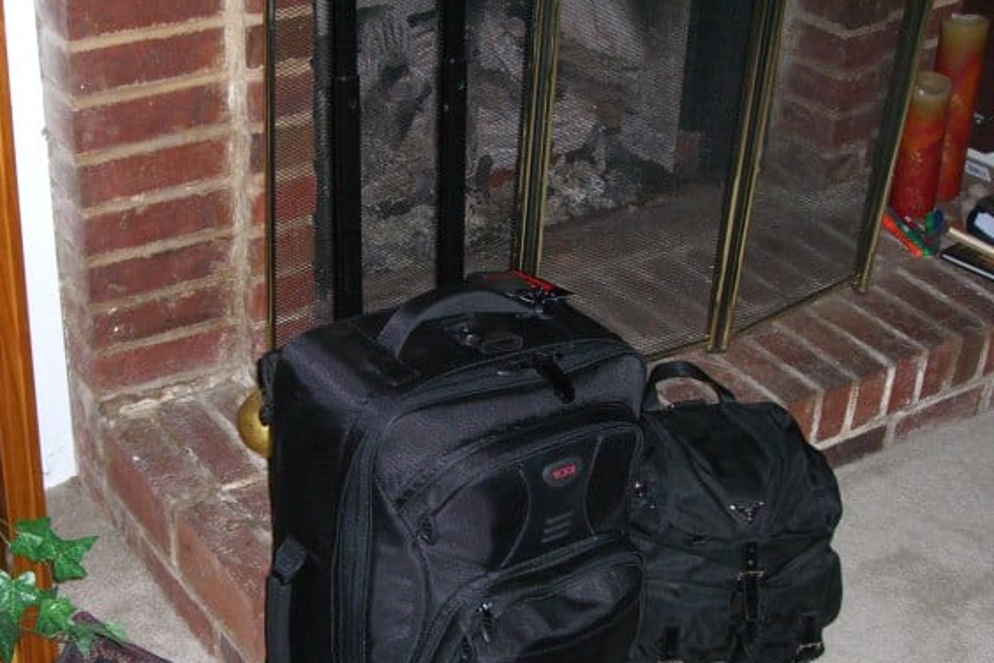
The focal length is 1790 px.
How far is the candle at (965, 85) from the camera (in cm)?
298.2
